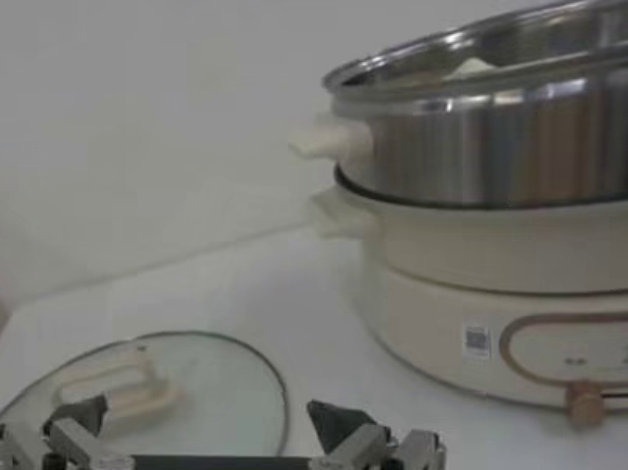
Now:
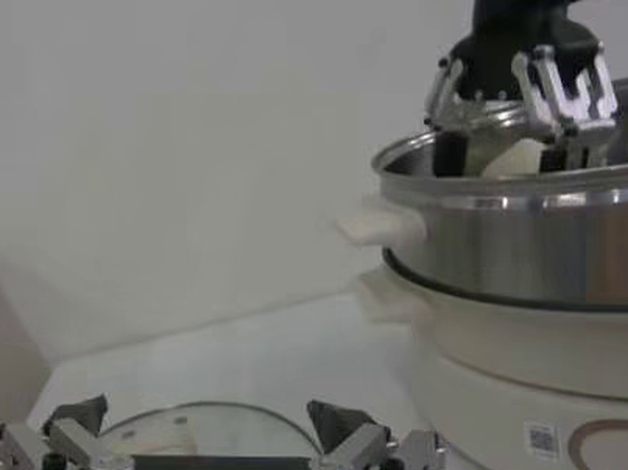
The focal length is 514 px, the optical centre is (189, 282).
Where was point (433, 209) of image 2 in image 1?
[381, 119]
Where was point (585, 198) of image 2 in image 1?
[522, 94]
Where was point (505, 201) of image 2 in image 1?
[449, 103]
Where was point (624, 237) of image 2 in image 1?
[555, 132]
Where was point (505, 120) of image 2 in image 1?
[453, 43]
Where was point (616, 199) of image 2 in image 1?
[550, 94]
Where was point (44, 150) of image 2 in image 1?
out of view
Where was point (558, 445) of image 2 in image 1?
[490, 343]
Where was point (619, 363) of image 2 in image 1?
[547, 259]
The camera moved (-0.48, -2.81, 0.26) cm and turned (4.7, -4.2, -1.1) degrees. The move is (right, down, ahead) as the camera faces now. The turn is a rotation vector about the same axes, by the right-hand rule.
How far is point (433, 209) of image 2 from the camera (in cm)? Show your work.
Match in image 1: (381, 119)
Lens distortion: small
Without the rotation = (381, 119) rotated by (-4.7, 4.2, 1.1) degrees = (423, 164)
Parallax in y = 164 − 209 = -45 px
Pixels from centre = 164 − 282 = -118 px
Depth = (focal length × move down − pixels from centre × move ahead) / parallax = (514 × (-2.81) − (-118) × 0.26) / (-45) = (-1444.34 − (-30.68)) / (-45) = -1413.66 / (-45) = 31.4 cm
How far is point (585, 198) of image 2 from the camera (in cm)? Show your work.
Match in image 1: (522, 94)
Lens distortion: small
Without the rotation = (522, 94) rotated by (-4.7, 4.2, 1.1) degrees = (572, 139)
Parallax in y = 139 − 198 = -59 px
Pixels from centre = 139 − 282 = -143 px
Depth = (focal length × move down − pixels from centre × move ahead) / parallax = (514 × (-2.81) − (-143) × 0.26) / (-59) = (-1444.34 − (-37.18)) / (-59) = -1407.16 / (-59) = 23.9 cm
